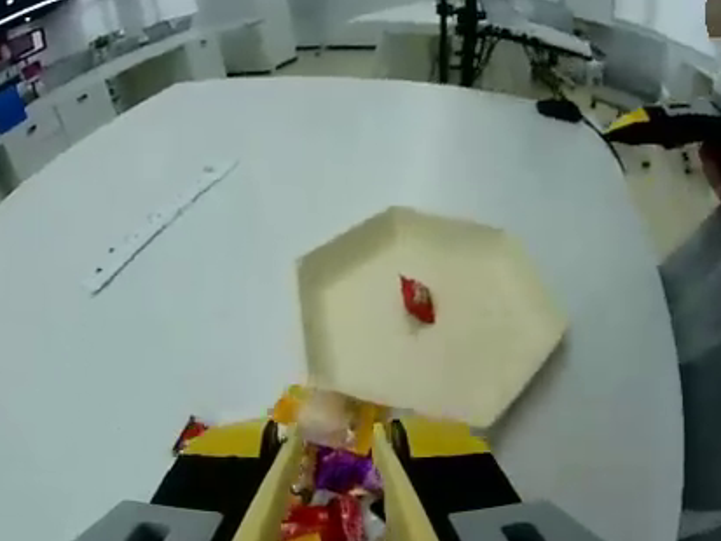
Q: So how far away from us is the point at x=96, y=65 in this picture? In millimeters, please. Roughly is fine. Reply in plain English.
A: The estimated depth of the point at x=96, y=65 from the camera is 2720 millimetres.
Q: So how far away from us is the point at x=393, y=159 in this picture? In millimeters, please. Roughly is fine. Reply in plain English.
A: The estimated depth of the point at x=393, y=159 from the camera is 487 millimetres.
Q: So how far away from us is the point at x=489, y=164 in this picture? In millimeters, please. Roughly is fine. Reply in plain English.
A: The estimated depth of the point at x=489, y=164 from the camera is 473 millimetres.
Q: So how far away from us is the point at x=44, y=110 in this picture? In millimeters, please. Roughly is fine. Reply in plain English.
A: The estimated depth of the point at x=44, y=110 from the camera is 1383 millimetres.
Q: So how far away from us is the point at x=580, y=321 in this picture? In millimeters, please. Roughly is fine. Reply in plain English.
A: The estimated depth of the point at x=580, y=321 from the camera is 280 millimetres.
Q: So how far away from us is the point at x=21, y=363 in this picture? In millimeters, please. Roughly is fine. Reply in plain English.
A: The estimated depth of the point at x=21, y=363 from the camera is 255 millimetres.
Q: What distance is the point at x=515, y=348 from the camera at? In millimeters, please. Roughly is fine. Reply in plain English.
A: From the look of it, the point at x=515, y=348 is 263 millimetres from the camera.
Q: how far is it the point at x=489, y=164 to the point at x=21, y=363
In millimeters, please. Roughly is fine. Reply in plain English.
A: Between the point at x=489, y=164 and the point at x=21, y=363, the distance is 625 millimetres.
